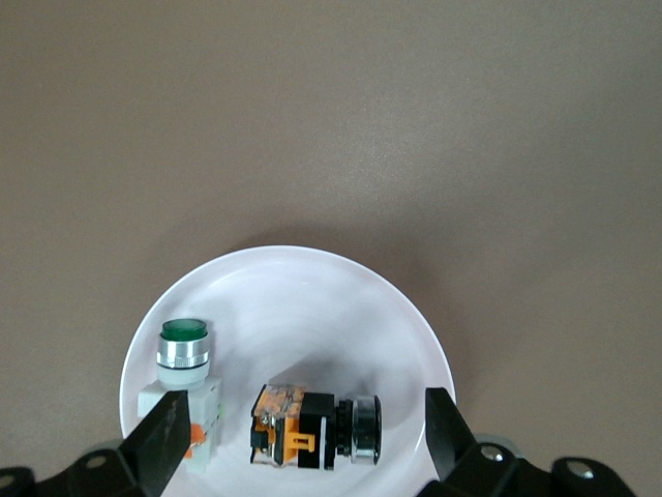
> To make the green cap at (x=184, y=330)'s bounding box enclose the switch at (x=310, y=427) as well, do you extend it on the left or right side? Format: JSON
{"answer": "right"}
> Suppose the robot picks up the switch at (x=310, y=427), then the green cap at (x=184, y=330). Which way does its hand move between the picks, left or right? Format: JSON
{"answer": "left"}
